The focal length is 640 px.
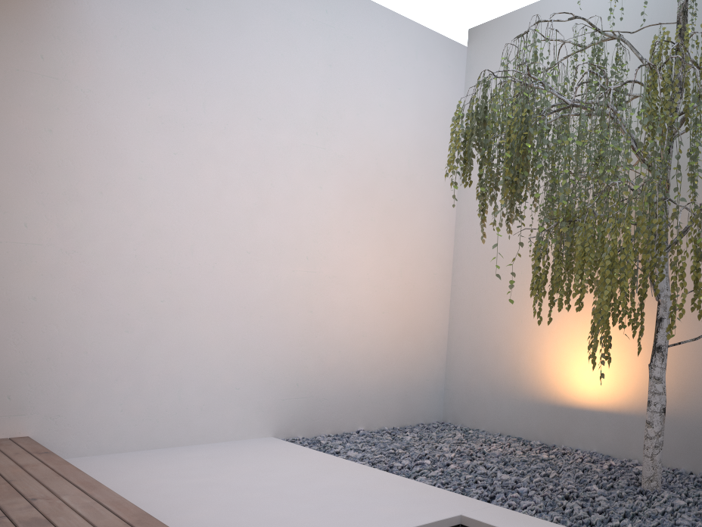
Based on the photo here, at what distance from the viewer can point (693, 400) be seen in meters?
3.40

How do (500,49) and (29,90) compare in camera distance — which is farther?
(500,49)

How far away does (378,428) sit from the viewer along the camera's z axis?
16.3 ft

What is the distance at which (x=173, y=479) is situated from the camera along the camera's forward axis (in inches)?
134

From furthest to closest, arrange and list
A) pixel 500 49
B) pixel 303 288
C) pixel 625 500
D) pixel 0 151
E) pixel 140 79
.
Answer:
pixel 500 49 > pixel 303 288 > pixel 140 79 > pixel 0 151 > pixel 625 500

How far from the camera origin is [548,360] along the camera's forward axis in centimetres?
441

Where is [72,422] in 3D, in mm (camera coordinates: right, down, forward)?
(-1419, 869, 3962)

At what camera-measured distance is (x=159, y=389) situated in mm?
4189

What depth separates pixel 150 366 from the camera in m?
4.17

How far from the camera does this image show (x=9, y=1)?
12.8 feet

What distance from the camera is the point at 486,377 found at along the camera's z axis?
4931 mm

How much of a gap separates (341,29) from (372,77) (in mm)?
383

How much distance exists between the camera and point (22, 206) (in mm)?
3892

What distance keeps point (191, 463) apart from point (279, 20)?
113 inches

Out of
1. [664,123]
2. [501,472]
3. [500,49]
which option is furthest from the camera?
[500,49]

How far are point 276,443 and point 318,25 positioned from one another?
2866mm

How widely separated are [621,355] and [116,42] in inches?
139

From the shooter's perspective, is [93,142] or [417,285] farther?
[417,285]

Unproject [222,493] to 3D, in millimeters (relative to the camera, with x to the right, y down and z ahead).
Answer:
(-540, 1044, 3118)

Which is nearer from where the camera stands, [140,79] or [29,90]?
[29,90]

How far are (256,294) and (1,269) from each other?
51.1 inches

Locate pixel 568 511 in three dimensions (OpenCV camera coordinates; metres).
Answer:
(0.98, 1.13, 2.71)

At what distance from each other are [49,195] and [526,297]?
2950 millimetres
